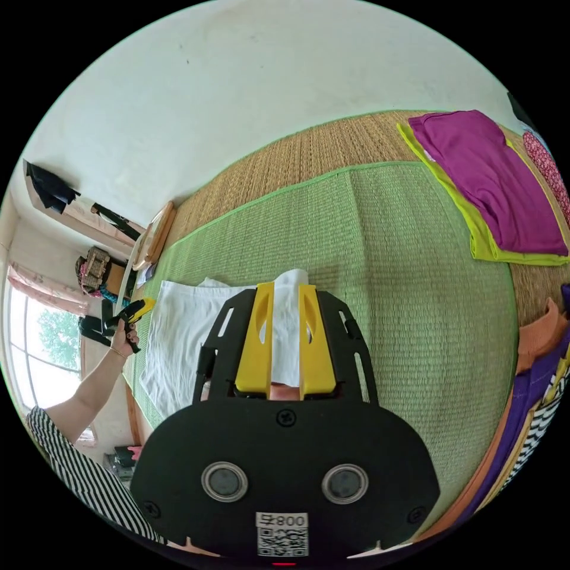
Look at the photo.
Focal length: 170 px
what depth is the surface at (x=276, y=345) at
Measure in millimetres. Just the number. 233
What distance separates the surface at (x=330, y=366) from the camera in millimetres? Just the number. 67
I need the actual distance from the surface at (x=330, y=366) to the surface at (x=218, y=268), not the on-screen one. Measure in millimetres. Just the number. 368
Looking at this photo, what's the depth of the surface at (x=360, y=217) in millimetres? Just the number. 230
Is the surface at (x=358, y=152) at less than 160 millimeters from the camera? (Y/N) N
